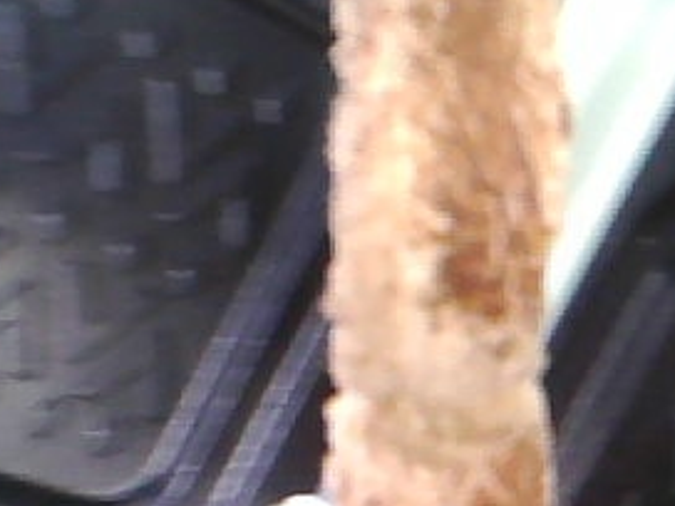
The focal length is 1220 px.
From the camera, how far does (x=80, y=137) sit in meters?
0.205

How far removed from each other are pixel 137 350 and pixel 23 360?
0.75 inches

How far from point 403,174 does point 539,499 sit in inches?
1.03

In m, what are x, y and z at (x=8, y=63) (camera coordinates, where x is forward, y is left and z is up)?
(0.199, 0.052, 0.030)

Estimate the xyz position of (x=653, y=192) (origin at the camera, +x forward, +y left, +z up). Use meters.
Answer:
(0.210, -0.055, 0.011)

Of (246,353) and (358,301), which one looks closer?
(358,301)

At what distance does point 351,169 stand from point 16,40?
125 millimetres

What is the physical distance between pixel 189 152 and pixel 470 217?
132 mm

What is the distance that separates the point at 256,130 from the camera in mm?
213

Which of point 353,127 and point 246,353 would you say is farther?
point 246,353

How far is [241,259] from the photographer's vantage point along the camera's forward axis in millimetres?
217

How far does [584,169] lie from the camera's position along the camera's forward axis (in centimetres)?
22.6

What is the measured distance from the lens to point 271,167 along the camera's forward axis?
21.5 cm

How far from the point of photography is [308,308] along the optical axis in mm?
224

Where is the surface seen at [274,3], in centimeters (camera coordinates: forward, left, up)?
(20.8, 1.1, 4.2)

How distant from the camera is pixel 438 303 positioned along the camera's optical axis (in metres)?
0.084

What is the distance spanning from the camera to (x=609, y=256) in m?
0.215

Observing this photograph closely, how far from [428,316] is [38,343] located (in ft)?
0.452

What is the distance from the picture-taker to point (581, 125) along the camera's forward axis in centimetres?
22.9

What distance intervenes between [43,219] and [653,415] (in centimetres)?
10.6
